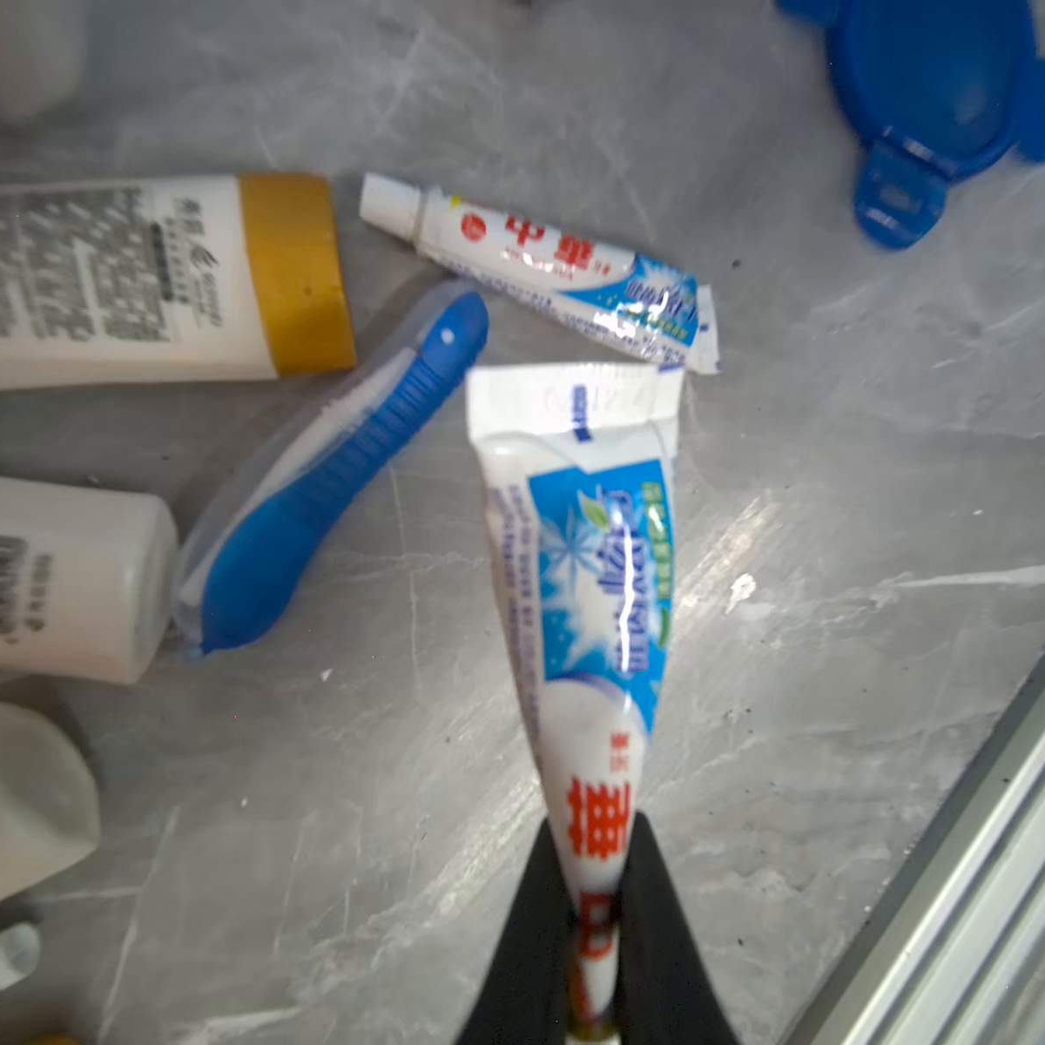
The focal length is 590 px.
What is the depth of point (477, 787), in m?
0.172
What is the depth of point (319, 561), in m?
0.156
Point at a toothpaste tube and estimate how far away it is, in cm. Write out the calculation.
Pixel: (601, 288)
Endpoints: (361, 202), (717, 335)
Size in pixels = √((717 - 361)² + (335 - 202)²) = 380 px
Real size ≈ 10.3 cm
Distance from the camera = focal length · real size / size in pixels = 590 · 10.3 / 380 = 16.0 cm
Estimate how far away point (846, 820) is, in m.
0.214
